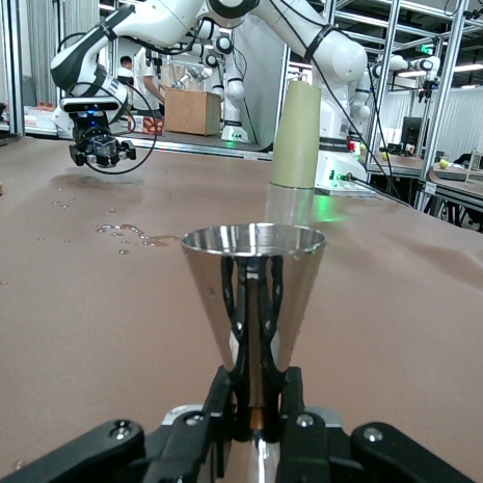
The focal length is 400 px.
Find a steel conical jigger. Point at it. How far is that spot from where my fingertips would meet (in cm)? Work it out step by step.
Where the fingertips would meet: at (259, 390), depth ≈ 16.4 cm
Steel conical jigger: at (253, 270), depth ≈ 10.8 cm
Forward = object depth - fingertip depth = 10.8 - 16.4 = -5.6 cm
Right of the fingertips ≈ 0.2 cm
Down from the fingertips ≈ -5.3 cm
Distance = √(forward² + right² + down²) = √((-5.6)² + 0.2² + (-5.3)²) = 7.7 cm
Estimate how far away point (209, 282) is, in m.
0.115
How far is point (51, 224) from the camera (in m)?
0.552
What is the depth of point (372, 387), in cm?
28.5
